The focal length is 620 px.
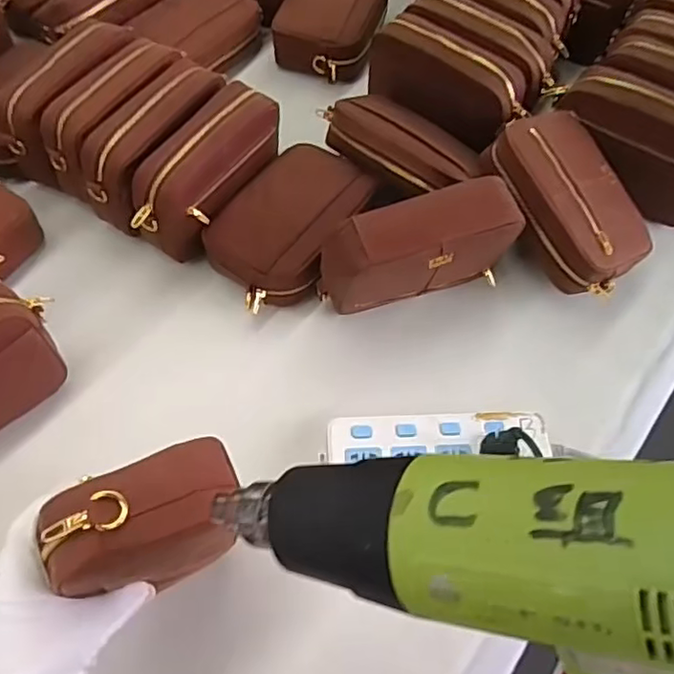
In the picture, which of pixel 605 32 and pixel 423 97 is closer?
pixel 423 97

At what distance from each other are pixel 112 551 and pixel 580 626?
10.33 inches

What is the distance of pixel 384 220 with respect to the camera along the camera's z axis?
0.57 meters

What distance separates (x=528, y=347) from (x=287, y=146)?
1.157 feet

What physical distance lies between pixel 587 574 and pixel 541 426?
0.39 meters

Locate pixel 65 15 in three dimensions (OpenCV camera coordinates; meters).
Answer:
(-0.334, -0.395, 0.762)

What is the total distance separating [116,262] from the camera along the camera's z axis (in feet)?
2.27

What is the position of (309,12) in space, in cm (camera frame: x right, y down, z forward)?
(-3.6, -41.7, 80.4)

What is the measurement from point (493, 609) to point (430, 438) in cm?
34.6

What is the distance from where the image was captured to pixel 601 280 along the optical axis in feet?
2.04

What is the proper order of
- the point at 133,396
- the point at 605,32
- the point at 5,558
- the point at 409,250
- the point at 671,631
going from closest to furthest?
the point at 671,631, the point at 5,558, the point at 409,250, the point at 133,396, the point at 605,32

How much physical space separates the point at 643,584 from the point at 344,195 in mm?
531

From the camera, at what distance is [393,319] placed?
2.223 feet

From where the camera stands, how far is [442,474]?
25.5cm

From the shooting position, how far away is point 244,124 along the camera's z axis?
642 mm

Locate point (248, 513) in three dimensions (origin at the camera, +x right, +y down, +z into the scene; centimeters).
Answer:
(-4.6, 9.2, 32.2)

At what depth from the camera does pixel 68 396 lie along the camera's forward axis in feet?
1.99

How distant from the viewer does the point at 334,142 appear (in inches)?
27.99

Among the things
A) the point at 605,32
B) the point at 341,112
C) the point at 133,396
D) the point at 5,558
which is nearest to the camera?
the point at 5,558

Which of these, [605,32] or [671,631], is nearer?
[671,631]

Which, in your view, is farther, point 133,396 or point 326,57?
point 326,57

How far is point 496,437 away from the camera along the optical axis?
56.7 centimetres

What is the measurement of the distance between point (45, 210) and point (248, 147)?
255mm
